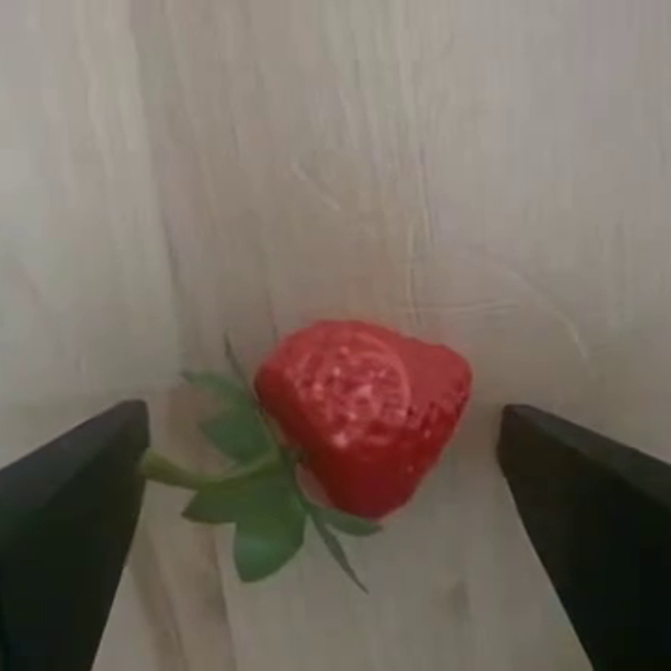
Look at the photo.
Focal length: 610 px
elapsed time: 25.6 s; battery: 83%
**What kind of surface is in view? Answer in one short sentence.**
It is a light surface with a wood-grain look.

**camera to the red strawberry at [360, 414] distance pls
Report lengths in centimetres. Number only.**
9

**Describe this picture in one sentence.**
A red strawberry with green leaves and a stem lies on a pale wood-grain surface between two dark gripper fingers.

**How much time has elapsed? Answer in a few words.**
25.6 s

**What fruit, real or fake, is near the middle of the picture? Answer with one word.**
Strawberry

